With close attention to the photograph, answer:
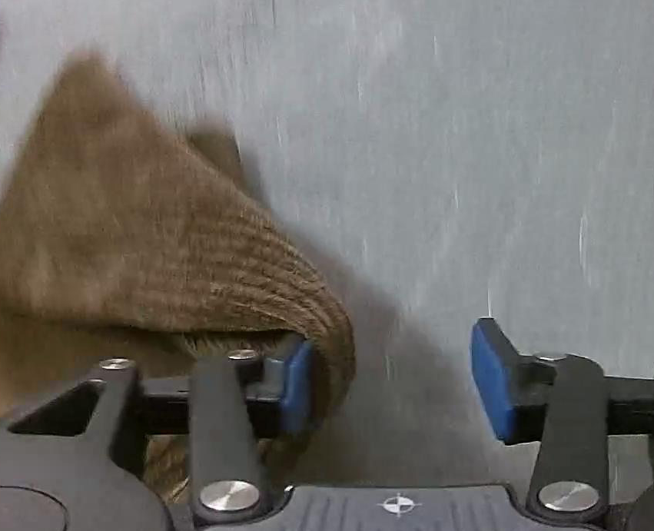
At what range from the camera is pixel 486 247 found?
276 millimetres

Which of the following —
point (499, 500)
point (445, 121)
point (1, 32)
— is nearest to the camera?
point (499, 500)

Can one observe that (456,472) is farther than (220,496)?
Yes

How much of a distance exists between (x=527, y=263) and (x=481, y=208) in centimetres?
3.9

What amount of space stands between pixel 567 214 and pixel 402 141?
10.1cm

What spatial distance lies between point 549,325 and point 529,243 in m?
0.044

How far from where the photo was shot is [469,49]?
330mm

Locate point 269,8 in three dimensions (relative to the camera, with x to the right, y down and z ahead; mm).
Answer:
(-47, -189, 394)

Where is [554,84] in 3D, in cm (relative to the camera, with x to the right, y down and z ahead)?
(13.2, -10.4, 30.4)

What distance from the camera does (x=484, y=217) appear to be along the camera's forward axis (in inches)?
11.12

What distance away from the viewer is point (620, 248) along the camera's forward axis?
0.836ft

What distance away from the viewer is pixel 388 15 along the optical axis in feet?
1.179

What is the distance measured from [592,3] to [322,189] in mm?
220

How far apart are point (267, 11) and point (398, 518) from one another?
0.401m

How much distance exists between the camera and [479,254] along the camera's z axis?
0.275m

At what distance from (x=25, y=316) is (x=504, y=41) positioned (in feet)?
1.060

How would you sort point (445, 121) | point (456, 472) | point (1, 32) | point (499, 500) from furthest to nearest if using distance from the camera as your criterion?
point (1, 32), point (445, 121), point (456, 472), point (499, 500)

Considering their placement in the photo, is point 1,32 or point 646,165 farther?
point 1,32

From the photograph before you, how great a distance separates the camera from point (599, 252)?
258mm

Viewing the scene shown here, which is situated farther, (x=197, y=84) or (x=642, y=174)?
(x=197, y=84)

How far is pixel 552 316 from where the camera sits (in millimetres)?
252

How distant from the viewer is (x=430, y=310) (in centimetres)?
27.0

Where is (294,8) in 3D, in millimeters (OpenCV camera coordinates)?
(-27, -186, 388)
